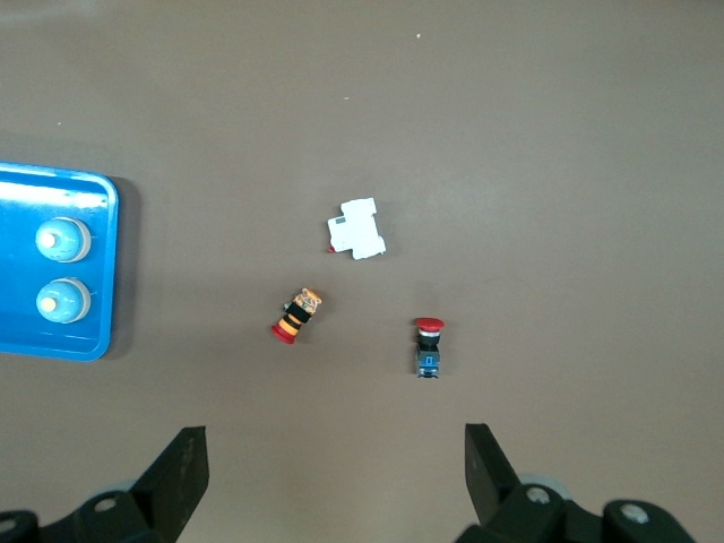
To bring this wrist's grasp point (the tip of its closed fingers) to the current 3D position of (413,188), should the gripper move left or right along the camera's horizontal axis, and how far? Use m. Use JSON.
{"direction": "right", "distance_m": 0.079}

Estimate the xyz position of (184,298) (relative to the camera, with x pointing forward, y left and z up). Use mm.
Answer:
(631, 259, -36)

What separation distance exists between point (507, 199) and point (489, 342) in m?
0.203

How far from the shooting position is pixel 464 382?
63.4cm

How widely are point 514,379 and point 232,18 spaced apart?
0.641 meters

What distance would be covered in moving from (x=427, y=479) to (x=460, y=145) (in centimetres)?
48.7

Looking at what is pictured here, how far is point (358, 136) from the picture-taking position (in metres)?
0.604

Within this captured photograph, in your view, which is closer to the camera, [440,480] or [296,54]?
[296,54]

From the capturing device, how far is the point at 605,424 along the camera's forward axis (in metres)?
0.635

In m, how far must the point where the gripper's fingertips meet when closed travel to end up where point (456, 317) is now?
0.483

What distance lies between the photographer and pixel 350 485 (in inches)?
25.73

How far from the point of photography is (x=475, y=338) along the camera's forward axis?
2.059 feet

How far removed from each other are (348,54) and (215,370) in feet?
1.590

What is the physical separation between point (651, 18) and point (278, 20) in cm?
50.0

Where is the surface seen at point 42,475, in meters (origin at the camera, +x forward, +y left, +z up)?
(0.661, 0.491, -0.308)

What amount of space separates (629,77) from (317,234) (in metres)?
0.477

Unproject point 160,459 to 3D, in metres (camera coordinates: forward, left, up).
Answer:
(0.124, 0.059, -0.053)

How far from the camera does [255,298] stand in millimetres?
629

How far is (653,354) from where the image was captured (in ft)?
2.046

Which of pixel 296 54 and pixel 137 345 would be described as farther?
pixel 137 345

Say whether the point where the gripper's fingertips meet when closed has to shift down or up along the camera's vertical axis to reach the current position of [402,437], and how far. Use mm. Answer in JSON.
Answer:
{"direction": "down", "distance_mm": 182}

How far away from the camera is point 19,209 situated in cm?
62.1

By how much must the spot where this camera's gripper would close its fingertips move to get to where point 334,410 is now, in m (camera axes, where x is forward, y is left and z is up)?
(0.479, 0.034, -0.141)

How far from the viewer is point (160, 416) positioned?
64.9 cm

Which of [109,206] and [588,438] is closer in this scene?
[109,206]
